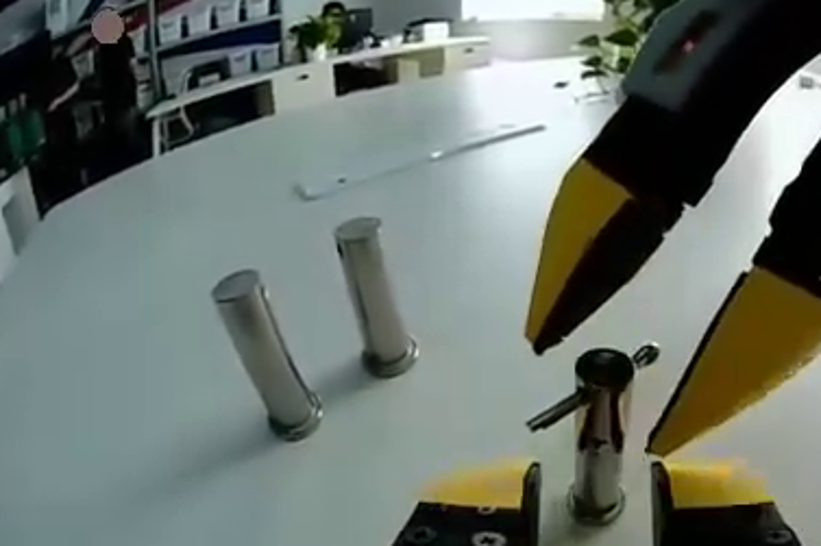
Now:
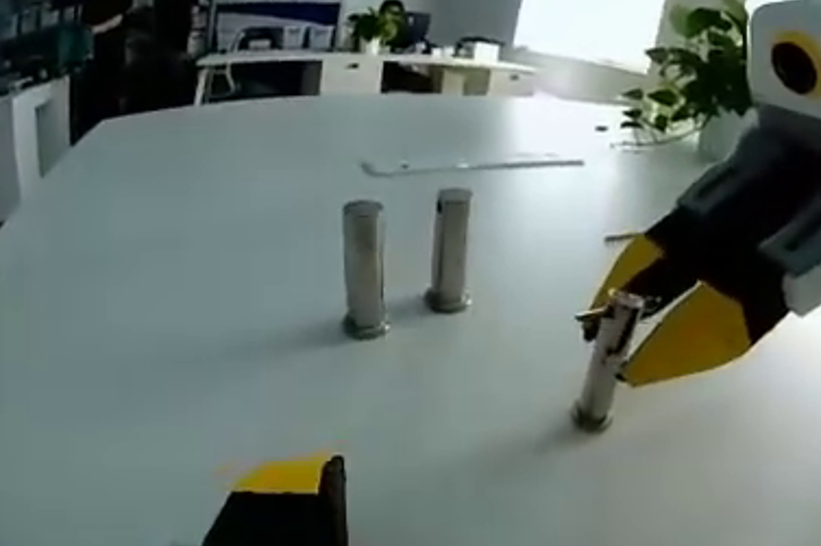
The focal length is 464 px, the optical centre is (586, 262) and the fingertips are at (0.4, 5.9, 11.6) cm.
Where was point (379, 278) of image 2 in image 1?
[285, 362]
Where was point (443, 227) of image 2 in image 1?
[352, 271]
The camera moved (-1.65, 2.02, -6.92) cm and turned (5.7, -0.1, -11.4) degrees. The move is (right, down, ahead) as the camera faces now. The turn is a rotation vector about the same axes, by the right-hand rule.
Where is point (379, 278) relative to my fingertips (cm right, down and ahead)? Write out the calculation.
Match in image 1: (285, 362)
Lens distortion: too large to triangulate
Estimated depth ≈ 20.4 cm
Right of the camera ≈ -9.8 cm
Down from the camera ≈ 0.8 cm
From the fingertips = (right, down, depth) - fingertips = (-9.8, 0.8, 20.4) - (0.4, 5.9, 11.6) = (-10.2, -5.1, 8.8) cm
Between the fingers? no
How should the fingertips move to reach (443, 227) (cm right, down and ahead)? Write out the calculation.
Match in image 1: (352, 271)
Lens distortion: too large to triangulate
Estimated depth ≈ 22.8 cm
Right of the camera ≈ -7.3 cm
Down from the camera ≈ -1.8 cm
From the fingertips = (right, down, depth) - fingertips = (-7.3, -1.8, 22.8) - (0.4, 5.9, 11.6) = (-7.7, -7.7, 11.2) cm
Between the fingers? no
